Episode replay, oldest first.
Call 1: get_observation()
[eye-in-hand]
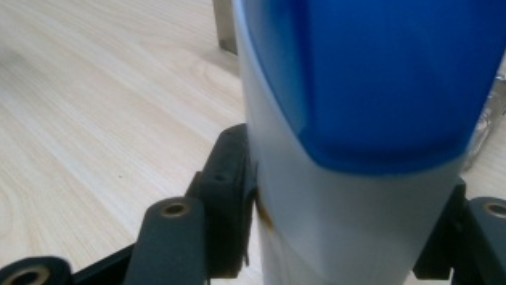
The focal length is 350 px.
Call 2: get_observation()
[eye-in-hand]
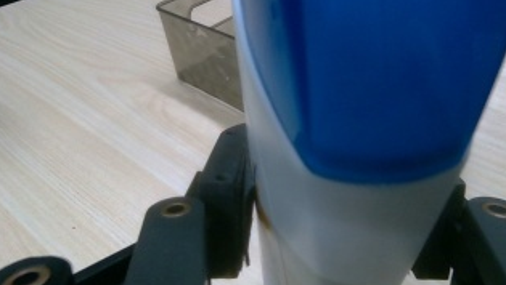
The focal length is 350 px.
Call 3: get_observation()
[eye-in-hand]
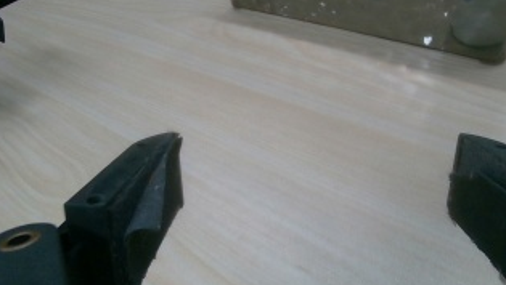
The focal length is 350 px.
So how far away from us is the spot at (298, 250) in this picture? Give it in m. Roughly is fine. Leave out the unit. 0.17
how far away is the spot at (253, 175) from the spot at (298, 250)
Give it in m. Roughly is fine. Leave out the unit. 0.05
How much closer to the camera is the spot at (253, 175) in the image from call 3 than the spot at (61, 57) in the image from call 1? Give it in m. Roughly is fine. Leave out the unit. 0.14
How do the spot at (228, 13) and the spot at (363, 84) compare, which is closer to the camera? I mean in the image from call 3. spot at (363, 84)
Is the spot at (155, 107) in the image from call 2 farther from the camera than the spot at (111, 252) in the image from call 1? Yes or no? Yes
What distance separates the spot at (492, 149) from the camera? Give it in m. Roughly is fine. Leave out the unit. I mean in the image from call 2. 0.26
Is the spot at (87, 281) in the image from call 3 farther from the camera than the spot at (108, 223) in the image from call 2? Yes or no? No
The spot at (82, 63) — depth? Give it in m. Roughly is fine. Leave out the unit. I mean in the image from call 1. 0.34
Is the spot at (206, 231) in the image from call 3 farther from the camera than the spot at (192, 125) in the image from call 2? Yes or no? No
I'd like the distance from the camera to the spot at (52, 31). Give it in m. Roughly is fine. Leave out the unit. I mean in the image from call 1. 0.39
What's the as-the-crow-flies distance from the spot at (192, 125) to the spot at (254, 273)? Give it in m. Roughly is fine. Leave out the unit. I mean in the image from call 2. 0.14
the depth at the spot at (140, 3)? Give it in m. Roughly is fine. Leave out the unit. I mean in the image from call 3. 0.42
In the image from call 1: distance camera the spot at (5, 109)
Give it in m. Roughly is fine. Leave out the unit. 0.30
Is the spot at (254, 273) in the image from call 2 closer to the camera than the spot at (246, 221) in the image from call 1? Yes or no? No
